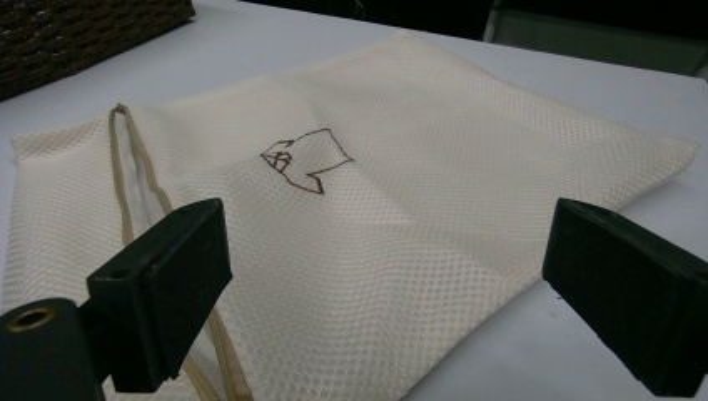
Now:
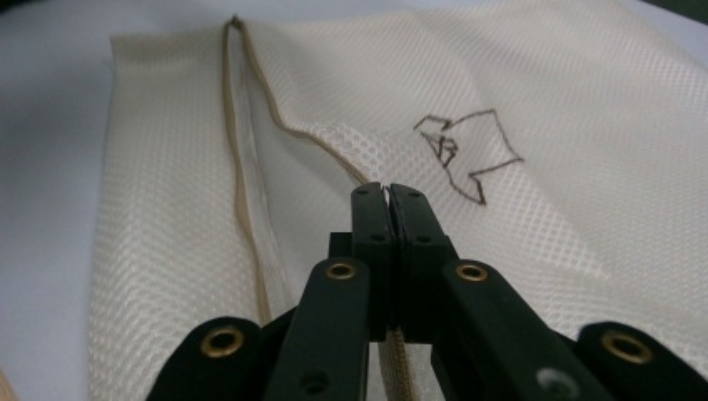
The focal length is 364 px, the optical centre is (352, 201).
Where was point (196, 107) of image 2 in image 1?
[89, 176]
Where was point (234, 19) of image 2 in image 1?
[118, 107]
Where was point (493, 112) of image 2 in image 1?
[327, 130]
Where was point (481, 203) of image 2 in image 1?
[320, 192]
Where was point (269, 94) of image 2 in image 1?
[148, 153]
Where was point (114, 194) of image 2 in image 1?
[17, 250]
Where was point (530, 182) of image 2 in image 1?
[357, 174]
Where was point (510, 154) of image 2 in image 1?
[344, 157]
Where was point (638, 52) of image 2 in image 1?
[444, 71]
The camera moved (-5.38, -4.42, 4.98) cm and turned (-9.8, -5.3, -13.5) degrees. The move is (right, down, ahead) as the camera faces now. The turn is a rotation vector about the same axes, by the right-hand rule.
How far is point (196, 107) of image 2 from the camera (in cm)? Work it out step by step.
Match in image 1: (89, 176)
Lens distortion: small
With the camera's turn undone = (89, 176) rotated by (9.8, 5.3, 13.5) degrees = (148, 59)
Disparity in x = 148 - 196 = -48 px
Pixels from centre = 148 - 352 = -204 px
Depth = (focal length · move right - pixels from centre · move ahead) / disparity = (364 · (-5.38) - (-204) · 4.98) / (-48) = (-1958.32 - (-1015.92)) / (-48) = -942.4 / (-48) = 19.6 cm
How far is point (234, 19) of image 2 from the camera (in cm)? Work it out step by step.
Match in image 1: (118, 107)
Lens distortion: small
With the camera's turn undone = (118, 107) rotated by (9.8, 5.3, 13.5) degrees = (184, -7)
Disparity in x = 184 - 234 = -50 px
Pixels from centre = 184 - 352 = -168 px
Depth = (focal length · move right - pixels from centre · move ahead) / disparity = (364 · (-5.38) - (-168) · 4.98) / (-50) = (-1958.32 - (-836.64)) / (-50) = -1121.68 / (-50) = 22.4 cm
